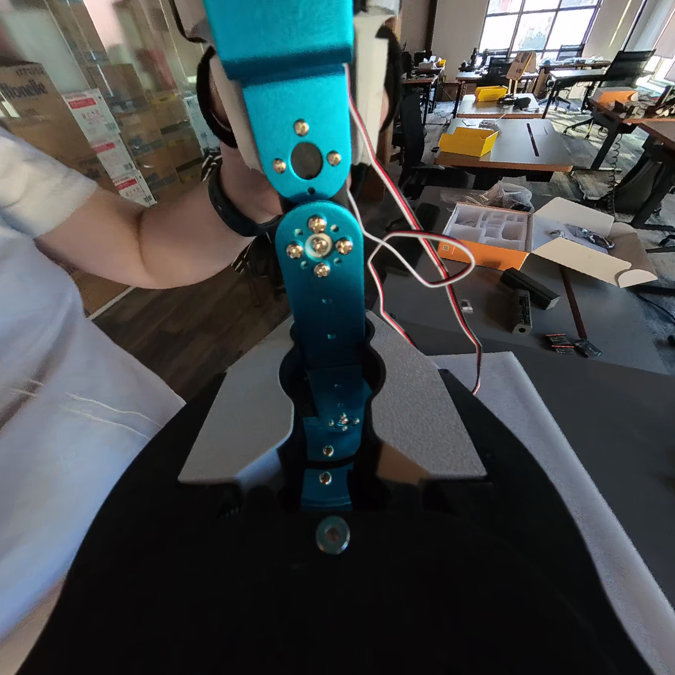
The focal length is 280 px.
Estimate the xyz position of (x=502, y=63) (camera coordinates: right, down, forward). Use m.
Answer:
(2.453, -4.081, 4.217)

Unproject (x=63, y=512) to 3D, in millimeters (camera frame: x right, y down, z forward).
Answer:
(-210, 134, 217)

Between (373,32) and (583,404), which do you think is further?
(583,404)

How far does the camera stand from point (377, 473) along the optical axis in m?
0.074

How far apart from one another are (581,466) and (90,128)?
2.824 meters

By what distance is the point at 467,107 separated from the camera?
9.868ft

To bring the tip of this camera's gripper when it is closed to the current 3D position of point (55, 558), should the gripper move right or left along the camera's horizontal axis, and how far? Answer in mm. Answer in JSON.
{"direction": "left", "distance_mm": 204}

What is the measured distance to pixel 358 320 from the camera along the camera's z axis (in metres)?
0.105

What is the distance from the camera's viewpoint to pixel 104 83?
1859mm

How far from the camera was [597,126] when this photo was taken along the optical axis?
4.859 metres

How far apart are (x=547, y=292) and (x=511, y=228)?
36.5 cm

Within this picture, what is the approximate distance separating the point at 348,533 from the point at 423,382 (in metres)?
0.050

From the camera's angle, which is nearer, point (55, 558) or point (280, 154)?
point (280, 154)

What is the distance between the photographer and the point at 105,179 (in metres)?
1.979

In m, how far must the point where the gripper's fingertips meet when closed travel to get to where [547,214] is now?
1.357

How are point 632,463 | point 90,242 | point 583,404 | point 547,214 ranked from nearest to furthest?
point 632,463 → point 583,404 → point 90,242 → point 547,214

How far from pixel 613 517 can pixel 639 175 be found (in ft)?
12.408

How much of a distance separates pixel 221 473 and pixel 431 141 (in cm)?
597.7

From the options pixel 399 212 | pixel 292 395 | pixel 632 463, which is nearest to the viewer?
pixel 292 395

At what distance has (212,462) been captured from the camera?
6.6cm

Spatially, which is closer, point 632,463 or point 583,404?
point 632,463

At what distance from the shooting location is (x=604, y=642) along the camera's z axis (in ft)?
0.136

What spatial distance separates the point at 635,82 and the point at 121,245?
6968 mm

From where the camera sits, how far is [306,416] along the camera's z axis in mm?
141

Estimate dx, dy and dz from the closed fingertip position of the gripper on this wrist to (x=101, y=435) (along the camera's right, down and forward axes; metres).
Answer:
(-0.213, 0.102, 0.104)

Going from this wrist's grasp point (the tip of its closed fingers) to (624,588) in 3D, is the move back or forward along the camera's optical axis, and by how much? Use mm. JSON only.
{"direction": "forward", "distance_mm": 24}

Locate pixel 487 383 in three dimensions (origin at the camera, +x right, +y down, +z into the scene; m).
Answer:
(0.152, 0.047, 0.286)
